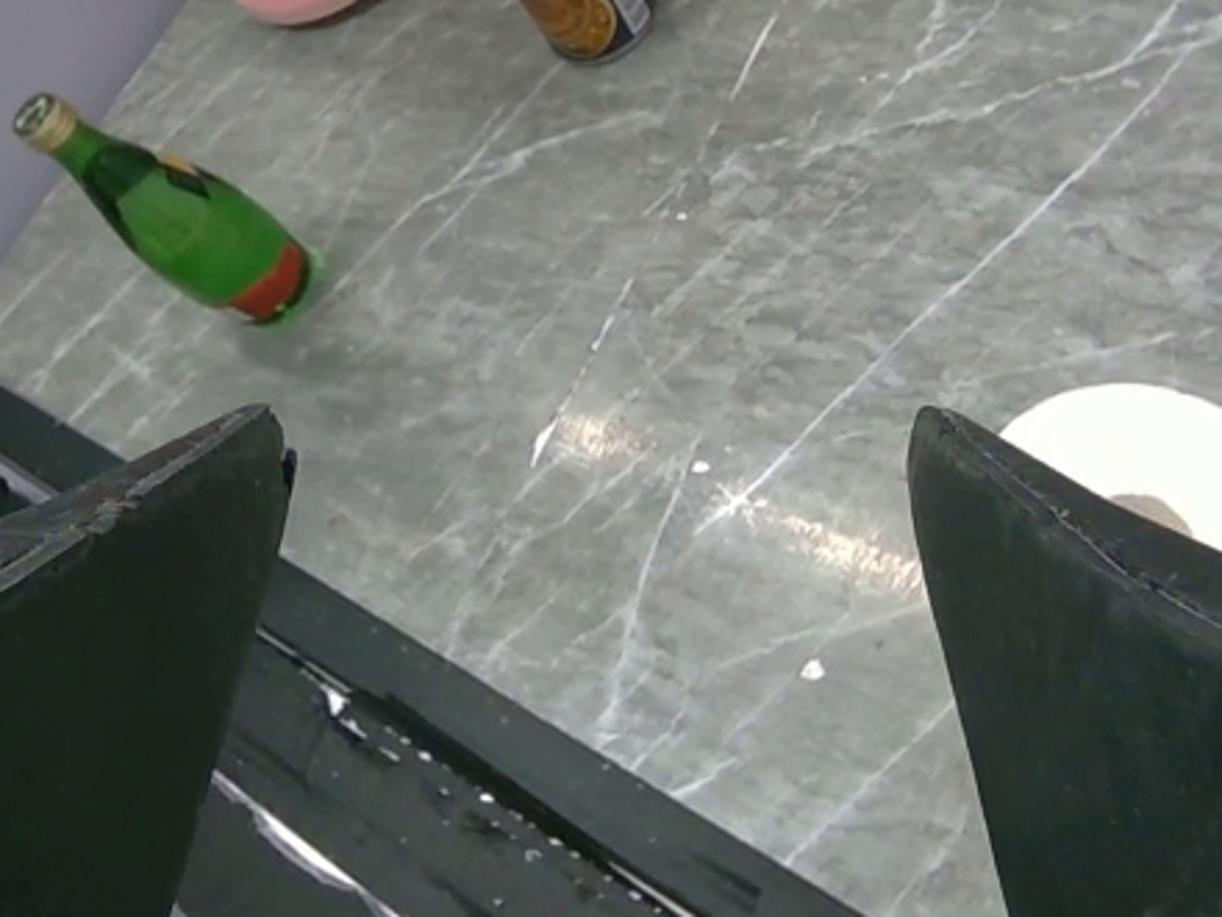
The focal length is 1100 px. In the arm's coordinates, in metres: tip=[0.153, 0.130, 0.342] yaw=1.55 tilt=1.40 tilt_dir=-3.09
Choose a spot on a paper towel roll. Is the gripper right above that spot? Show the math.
Paper towel roll: at (1145, 445)
Spot straight below the gripper: (962, 740)
Error right in the image ≈ 0.083 m
Error up in the image ≈ 0.073 m
Image right, in the arm's axes = (cos(yaw), sin(yaw)) = (cos(1.55), sin(1.55)) = (0.021, 1.000)
Image up, in the arm's axes = (-sin(yaw), cos(yaw)) = (-1.000, 0.021)
Move = error right × image right + error up × image up = 0.083 × (0.021, 1.000) + 0.073 × (-1.000, 0.021) = (-0.071, 0.085) m
Goal = tip + move = (0.153, 0.130) + (-0.071, 0.085) = (0.082, 0.215) m
Distance to move = √((-0.071)² + 0.085²) = 0.111 m
Lined up (within 0.02 m)? 0.111 ≥ 0.02, so no
